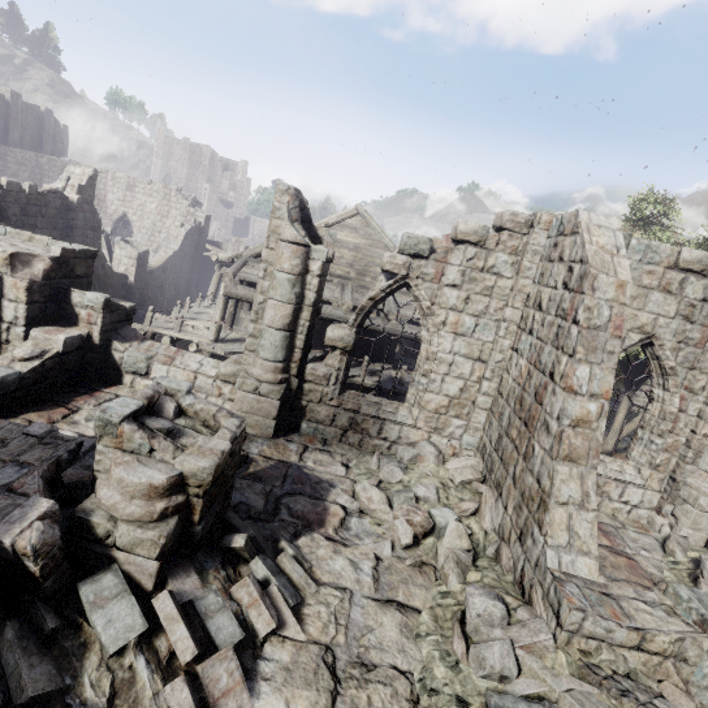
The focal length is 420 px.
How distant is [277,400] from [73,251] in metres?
5.93

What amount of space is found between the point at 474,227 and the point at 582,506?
18.1 feet

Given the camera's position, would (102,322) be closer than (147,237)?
Yes

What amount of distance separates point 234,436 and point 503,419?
5486 mm

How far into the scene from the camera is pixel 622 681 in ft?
15.9

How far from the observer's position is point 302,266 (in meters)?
8.71

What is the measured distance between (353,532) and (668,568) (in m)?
6.35

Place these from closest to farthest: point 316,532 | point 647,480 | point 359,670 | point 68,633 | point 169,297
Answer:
point 68,633, point 359,670, point 316,532, point 647,480, point 169,297

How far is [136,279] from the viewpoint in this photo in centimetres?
2316

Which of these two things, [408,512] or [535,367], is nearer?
[408,512]

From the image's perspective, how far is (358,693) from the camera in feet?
14.7

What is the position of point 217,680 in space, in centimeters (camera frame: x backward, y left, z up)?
(-403, 131, -311)

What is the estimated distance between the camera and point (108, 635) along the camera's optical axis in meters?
3.74

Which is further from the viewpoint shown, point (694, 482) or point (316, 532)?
point (694, 482)

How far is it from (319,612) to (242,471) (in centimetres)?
315

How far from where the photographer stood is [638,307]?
9010 mm

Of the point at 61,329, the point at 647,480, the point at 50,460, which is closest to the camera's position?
the point at 50,460

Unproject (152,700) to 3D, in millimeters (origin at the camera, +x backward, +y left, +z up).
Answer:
(-3668, 1769, -3033)

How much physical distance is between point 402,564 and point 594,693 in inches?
104

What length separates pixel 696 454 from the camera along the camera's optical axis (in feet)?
30.9

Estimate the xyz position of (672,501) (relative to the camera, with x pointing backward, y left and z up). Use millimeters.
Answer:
(-9675, -7053, -3268)

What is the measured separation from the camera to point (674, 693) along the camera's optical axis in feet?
15.8

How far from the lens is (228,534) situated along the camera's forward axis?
5729 millimetres
